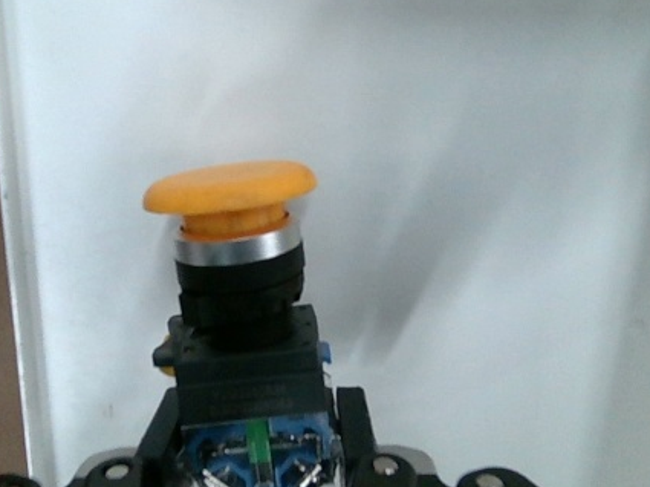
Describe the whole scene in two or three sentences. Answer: A push button with an orange-yellow mushroom-shaped cap, a silver ring and a black body is held between black gripper fingers. Blue and green parts with metal terminals show at its lower end. Behind it is a plain, whitish surface with soft grey shadows.
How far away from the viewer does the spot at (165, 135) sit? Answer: 16.9 centimetres
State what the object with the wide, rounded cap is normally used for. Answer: Pressing to operate or stop a machine.
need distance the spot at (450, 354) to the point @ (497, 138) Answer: 7.3 centimetres
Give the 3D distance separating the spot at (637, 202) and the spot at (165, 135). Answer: 15.0 centimetres
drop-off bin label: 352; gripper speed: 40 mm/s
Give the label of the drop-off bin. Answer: 352
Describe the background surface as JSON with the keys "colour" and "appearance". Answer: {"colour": "white", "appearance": "plain and smooth, with soft grey shadows"}
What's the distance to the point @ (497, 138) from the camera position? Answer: 18.0 centimetres
